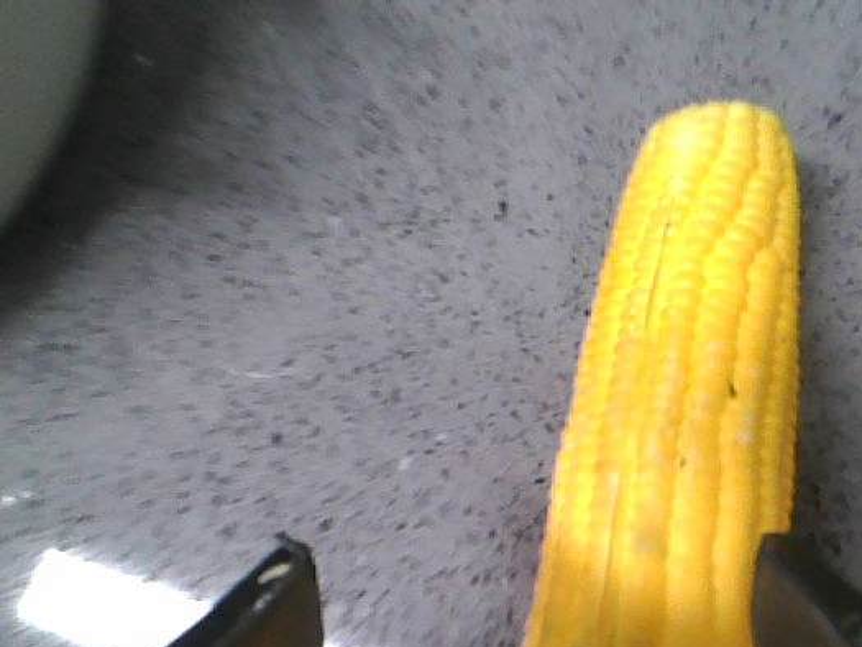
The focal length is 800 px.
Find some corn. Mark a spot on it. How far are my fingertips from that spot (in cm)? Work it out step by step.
Where the fingertips would meet: pixel (536, 595), depth ≈ 11.7 cm
Corn: pixel (677, 455), depth ≈ 16.1 cm
Forward = object depth - fingertip depth = 16.1 - 11.7 = 4.4 cm
Right of the fingertips ≈ 2.8 cm
Down from the fingertips ≈ -1.6 cm
Straight-line distance = √(forward² + right² + down²) = √(4.4² + 2.8² + (-1.6)²) = 5.5 cm
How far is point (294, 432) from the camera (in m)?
0.22
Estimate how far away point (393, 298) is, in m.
0.22
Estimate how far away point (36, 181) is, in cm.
22.7
